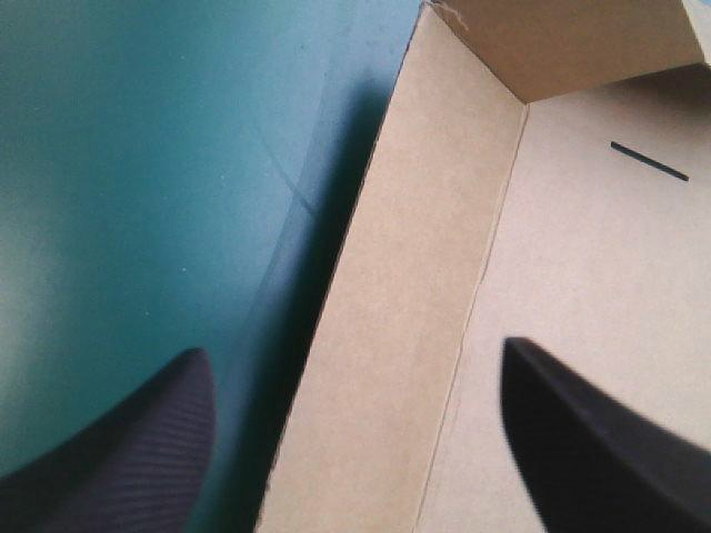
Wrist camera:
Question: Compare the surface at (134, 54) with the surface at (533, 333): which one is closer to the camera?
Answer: the surface at (134, 54)

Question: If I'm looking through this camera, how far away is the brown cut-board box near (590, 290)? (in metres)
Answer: 0.321 meters

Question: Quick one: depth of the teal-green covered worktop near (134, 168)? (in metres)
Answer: 0.249 meters

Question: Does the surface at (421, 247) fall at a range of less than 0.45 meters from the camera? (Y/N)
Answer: Y

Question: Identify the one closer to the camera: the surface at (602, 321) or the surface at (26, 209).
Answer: the surface at (26, 209)

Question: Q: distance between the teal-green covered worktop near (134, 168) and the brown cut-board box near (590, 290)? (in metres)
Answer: 0.255 meters

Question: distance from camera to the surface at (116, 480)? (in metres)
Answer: 0.075 meters

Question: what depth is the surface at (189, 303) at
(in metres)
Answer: 0.252 meters

